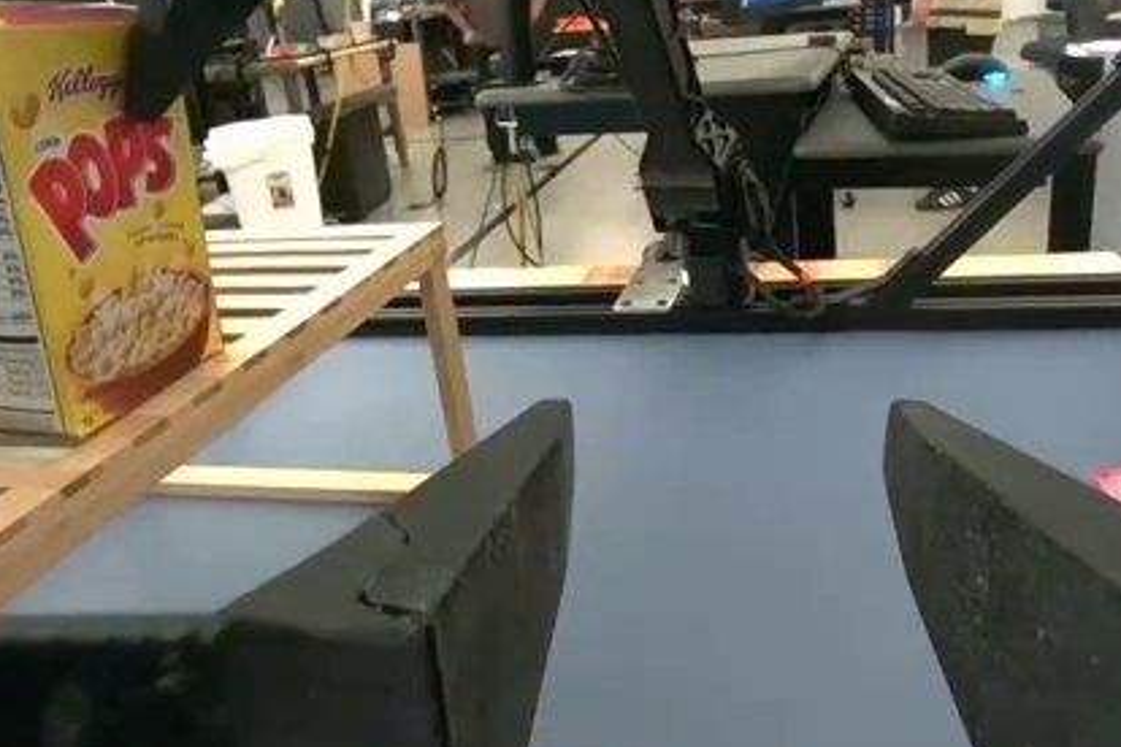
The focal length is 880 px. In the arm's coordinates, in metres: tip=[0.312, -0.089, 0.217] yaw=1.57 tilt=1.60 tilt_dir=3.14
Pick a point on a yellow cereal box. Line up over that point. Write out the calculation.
Yellow cereal box: pixel (44, 185)
Going straight down, the gripper lands: below the picture
Offset right in the picture ≈ -0.190 m
Offset up in the picture ≈ 0.154 m
Picture right, in the arm's axes = (cos(yaw), sin(yaw)) = (cos(1.57), sin(1.57)) = (0.001, 1.000)
Picture up, in the arm's axes = (-sin(yaw), cos(yaw)) = (-1.000, 0.001)
Move = offset right × picture right + offset up × picture up = -0.190 × (0.001, 1.000) + 0.154 × (-1.000, 0.001) = (-0.154, -0.190) m
Target = tip + move = (0.312, -0.089) + (-0.154, -0.190) = (0.158, -0.279) m
Distance to move = √((-0.154)² + (-0.190)²) = 0.245 m
Lined up before the move (within 0.02 m)? 0.245 ≥ 0.02, so no
